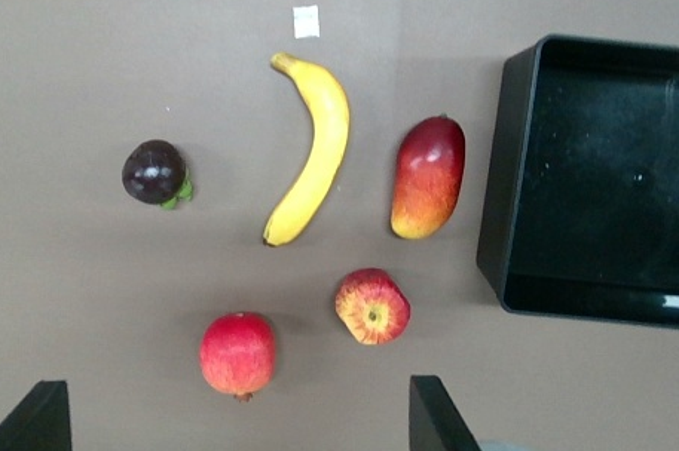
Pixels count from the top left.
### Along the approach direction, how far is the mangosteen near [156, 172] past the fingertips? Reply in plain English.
Looking down the gripper's axis, the fingertips are behind the mangosteen near [156, 172] by 37.3 cm.

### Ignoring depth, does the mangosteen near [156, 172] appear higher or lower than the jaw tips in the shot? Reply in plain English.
The mangosteen near [156, 172] is higher in the shot.

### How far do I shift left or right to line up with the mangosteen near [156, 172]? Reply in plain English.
Laterally, the mangosteen near [156, 172] lies away from the gripper tips by 10.4 cm left.

